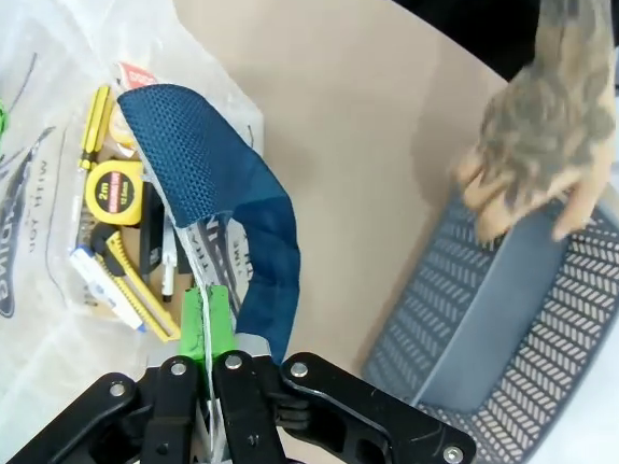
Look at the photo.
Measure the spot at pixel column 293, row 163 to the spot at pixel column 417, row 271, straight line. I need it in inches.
6.6 inches.
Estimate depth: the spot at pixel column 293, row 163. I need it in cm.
39.4 centimeters.
